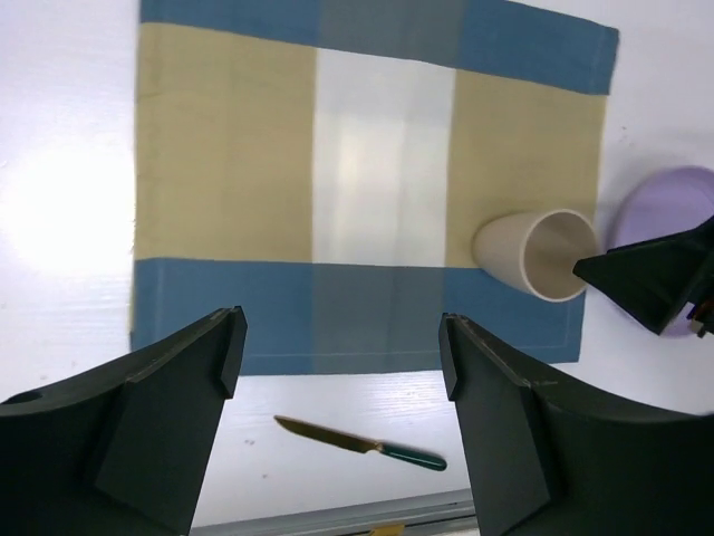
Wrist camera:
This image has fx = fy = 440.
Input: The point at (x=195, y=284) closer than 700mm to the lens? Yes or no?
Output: yes
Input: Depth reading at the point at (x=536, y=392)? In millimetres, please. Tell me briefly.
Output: Maybe 81mm.
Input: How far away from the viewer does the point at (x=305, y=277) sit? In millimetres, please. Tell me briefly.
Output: Around 419mm.
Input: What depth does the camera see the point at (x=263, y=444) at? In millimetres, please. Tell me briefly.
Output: I'd say 432mm.
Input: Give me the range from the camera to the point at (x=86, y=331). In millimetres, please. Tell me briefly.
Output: 380mm from the camera.
